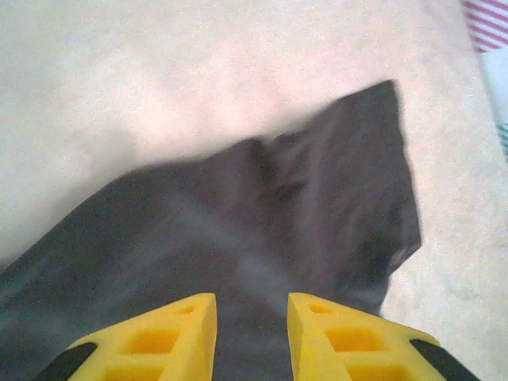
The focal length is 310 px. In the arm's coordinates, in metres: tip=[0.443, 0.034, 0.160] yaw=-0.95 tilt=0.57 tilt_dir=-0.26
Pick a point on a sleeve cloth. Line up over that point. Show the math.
Sleeve cloth: pixel (317, 207)
Going straight down, the gripper lands at: (163, 224)
Gap right in the picture ≈ 0.129 m
Gap up in the picture ≈ 0.003 m
Picture right, in the arm's axes = (cos(yaw), sin(yaw)) = (cos(-0.95), sin(-0.95)) = (0.582, -0.813)
Picture up, in the arm's axes = (-sin(yaw), cos(yaw)) = (0.813, 0.582)
Move = gap right * picture right + gap up * picture up = 0.129 * (0.582, -0.813) + 0.003 * (0.813, 0.582) = (0.078, -0.103) m
Target = tip + move = (0.443, 0.034) + (0.078, -0.103) = (0.521, -0.069) m
Distance to move = sqrt(0.078^2 + (-0.103)^2) = 0.129 m
Lined up already (within 0.02 m)? 0.129 >= 0.02, so no
